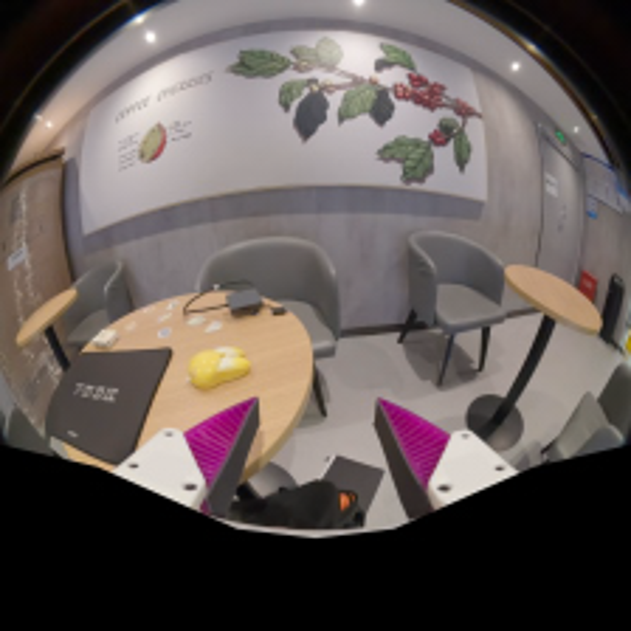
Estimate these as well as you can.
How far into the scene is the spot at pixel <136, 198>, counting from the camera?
Estimated at 1117 mm.

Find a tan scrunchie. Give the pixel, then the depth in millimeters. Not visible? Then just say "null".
null

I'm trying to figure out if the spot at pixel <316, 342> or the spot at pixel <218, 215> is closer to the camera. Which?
The spot at pixel <316, 342> is closer to the camera.

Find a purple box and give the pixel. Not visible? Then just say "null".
null

